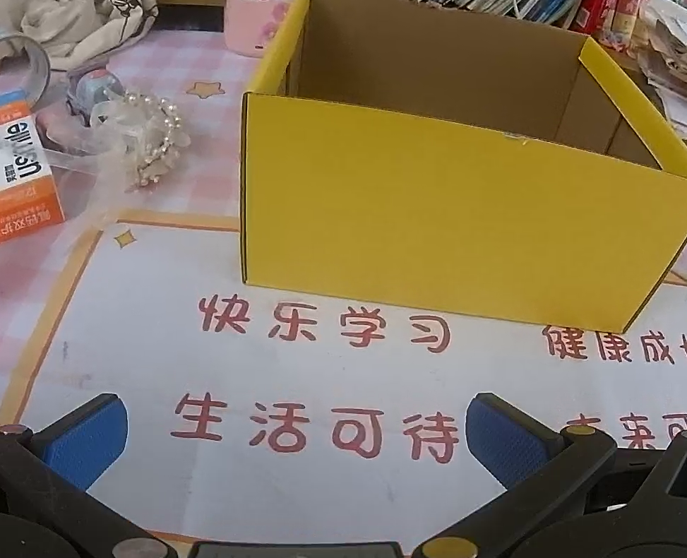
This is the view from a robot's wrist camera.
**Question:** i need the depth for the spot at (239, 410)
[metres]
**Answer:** That's 0.241 metres.

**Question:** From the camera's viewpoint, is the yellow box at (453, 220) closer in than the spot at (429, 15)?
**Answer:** Yes

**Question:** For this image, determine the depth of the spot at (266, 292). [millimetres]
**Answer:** It's roughly 294 millimetres from the lens.

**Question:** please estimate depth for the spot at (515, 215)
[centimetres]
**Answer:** It's 25.6 centimetres away.

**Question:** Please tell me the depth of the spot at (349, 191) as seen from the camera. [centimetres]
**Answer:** Maybe 25.3 centimetres.

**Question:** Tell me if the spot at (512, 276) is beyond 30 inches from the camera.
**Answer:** No

